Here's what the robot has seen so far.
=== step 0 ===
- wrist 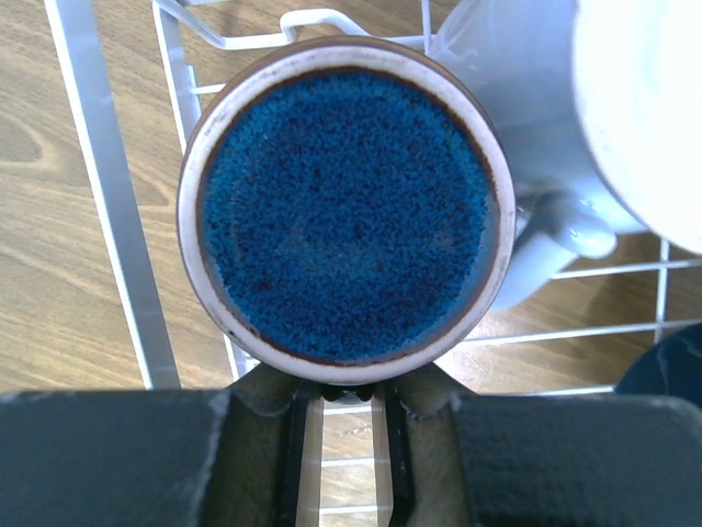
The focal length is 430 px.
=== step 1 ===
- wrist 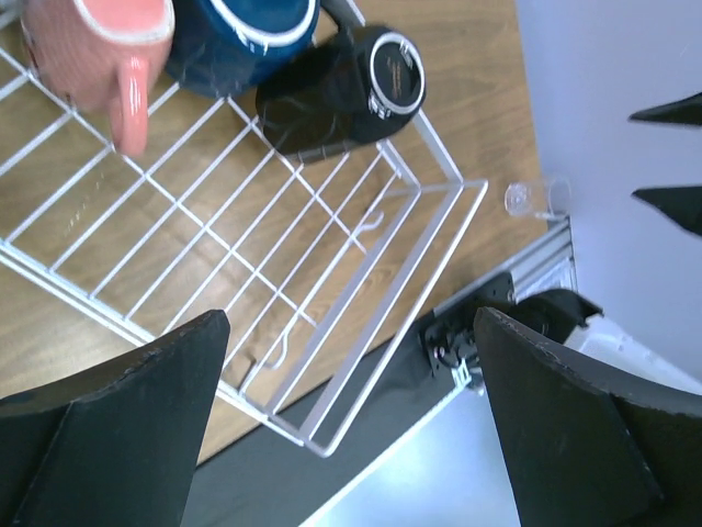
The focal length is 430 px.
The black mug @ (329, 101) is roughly 0.07 metres across.
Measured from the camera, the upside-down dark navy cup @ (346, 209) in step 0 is 0.08 metres away.
